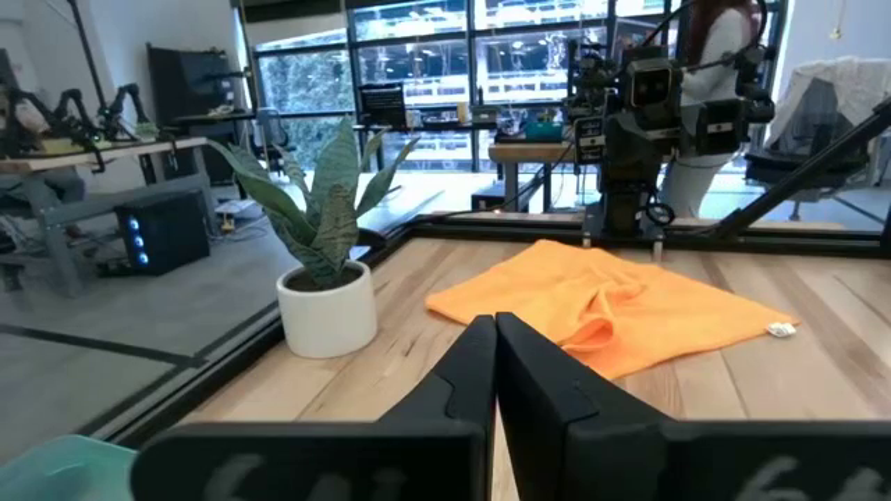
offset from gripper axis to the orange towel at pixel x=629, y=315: 19.2 centimeters right, 18.1 centimeters down.
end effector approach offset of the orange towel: 35.8 centimeters.
